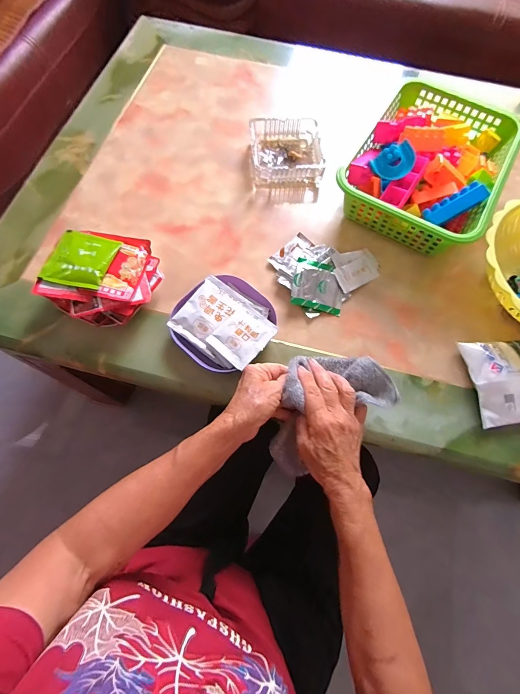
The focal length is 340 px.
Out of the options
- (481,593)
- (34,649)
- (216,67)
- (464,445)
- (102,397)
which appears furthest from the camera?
(481,593)

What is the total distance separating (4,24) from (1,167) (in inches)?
14.41

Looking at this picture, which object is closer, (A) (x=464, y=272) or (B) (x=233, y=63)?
(A) (x=464, y=272)

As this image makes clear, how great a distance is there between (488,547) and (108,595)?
1.06m

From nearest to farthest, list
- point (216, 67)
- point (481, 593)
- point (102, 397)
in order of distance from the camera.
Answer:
point (216, 67)
point (102, 397)
point (481, 593)

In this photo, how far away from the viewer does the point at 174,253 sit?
1.697 ft

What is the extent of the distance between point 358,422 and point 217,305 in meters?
0.24

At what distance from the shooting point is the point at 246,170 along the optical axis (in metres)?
0.58

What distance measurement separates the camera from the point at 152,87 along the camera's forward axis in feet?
2.19

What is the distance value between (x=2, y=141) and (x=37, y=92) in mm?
187

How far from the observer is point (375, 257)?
53.3 centimetres

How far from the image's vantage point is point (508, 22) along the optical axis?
0.93 meters

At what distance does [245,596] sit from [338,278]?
0.44 m

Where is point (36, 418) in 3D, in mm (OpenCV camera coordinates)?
(-618, 198, 928)

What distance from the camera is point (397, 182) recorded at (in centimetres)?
48.4

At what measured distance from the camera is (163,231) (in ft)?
1.77

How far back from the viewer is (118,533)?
0.30 metres

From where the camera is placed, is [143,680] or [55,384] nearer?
[143,680]

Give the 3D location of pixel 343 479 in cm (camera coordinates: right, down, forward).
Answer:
(9.0, 14.3, 36.4)

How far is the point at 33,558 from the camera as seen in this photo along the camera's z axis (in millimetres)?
283

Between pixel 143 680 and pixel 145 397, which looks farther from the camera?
pixel 145 397

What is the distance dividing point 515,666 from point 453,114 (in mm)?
1381

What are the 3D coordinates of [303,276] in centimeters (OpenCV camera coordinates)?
(6.4, -10.3, 49.1)
